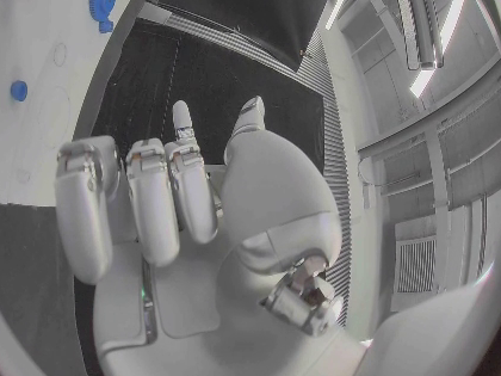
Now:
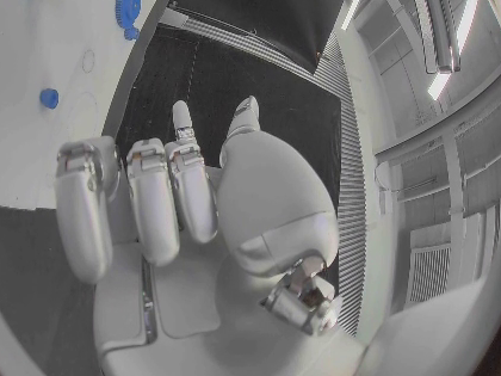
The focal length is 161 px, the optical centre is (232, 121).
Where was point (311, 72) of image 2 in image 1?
[294, 70]
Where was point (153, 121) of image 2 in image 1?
[133, 119]
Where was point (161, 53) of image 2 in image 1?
[142, 49]
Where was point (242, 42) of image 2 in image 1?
[225, 39]
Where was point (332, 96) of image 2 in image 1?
[315, 93]
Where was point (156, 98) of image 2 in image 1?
[137, 95]
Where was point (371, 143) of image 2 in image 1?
[354, 140]
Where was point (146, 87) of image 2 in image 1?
[126, 84]
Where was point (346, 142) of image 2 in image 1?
[329, 139]
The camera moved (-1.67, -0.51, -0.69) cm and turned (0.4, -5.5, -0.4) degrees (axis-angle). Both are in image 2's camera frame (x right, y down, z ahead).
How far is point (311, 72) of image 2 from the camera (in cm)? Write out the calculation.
Same point in image 1: (294, 70)
Lens distortion: too large to triangulate
Estimated depth ≈ 131.8 cm
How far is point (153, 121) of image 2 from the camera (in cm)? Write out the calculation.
Same point in image 1: (133, 119)
Lens distortion: too large to triangulate
Estimated depth ≈ 71.5 cm
